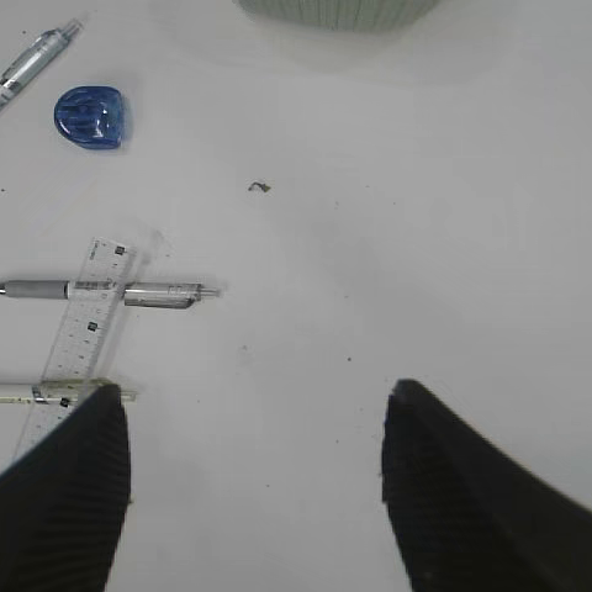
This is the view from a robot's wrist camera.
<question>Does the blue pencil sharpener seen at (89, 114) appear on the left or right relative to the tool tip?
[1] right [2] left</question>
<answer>[2]</answer>
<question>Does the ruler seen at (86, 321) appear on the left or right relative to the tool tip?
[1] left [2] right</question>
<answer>[1]</answer>
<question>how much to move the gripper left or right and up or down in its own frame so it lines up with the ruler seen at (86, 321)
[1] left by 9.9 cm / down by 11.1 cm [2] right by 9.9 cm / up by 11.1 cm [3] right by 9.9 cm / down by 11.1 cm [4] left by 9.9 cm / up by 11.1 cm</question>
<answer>[1]</answer>
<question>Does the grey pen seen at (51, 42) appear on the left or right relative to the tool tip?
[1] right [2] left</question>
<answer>[2]</answer>
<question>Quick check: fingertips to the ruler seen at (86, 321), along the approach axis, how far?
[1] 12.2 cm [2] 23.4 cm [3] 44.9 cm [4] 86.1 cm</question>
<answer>[2]</answer>
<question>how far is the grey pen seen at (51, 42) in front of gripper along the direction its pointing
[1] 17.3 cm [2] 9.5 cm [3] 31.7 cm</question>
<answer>[3]</answer>
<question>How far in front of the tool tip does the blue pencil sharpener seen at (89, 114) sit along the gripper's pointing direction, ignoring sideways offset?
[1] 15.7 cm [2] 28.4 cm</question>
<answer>[2]</answer>
